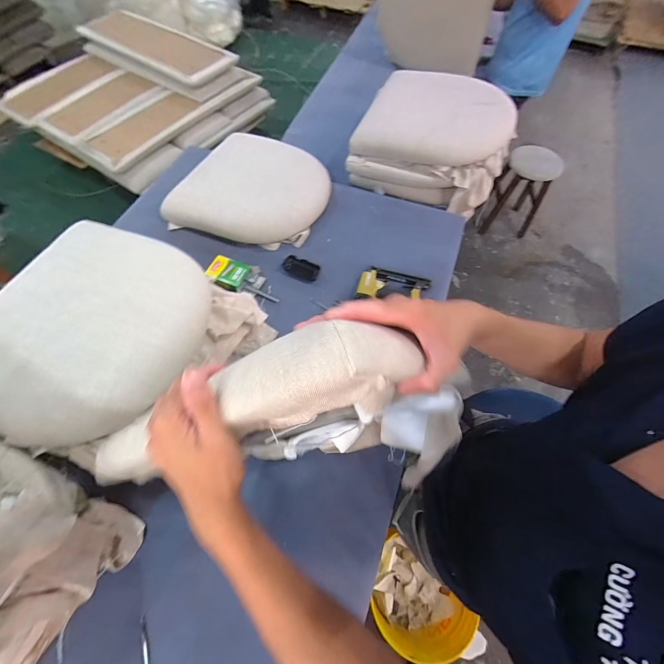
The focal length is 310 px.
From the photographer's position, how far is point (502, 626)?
0.364 meters

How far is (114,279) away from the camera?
61.4 cm

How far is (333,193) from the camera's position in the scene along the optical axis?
1019mm

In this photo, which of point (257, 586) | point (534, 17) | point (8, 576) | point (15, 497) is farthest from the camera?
point (534, 17)

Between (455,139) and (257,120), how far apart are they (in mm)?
1967

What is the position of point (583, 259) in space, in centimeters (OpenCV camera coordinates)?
(147.5, -42.5, 178.7)

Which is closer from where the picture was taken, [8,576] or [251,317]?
[8,576]

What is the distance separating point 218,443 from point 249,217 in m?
0.795

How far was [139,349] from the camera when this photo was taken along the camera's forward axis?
0.536 m

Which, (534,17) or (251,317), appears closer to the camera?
(251,317)

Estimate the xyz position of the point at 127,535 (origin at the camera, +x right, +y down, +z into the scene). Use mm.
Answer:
(-405, 402, 603)

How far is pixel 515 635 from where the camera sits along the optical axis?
354mm

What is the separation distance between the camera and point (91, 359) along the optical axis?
53.6cm

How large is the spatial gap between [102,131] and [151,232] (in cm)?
150.8

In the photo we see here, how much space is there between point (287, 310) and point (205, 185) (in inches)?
17.87

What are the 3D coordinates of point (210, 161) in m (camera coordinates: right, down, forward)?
(-0.384, -0.538, 0.963)

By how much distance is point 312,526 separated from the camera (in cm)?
61.1

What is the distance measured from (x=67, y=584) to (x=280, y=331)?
600 millimetres

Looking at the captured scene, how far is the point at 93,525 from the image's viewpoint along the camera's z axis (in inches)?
23.32

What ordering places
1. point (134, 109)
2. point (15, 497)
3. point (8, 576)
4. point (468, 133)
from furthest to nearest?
point (134, 109) → point (468, 133) → point (15, 497) → point (8, 576)

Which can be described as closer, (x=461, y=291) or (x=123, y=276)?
(x=123, y=276)

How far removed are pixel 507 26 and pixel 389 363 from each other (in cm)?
159.4

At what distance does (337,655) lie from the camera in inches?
9.84
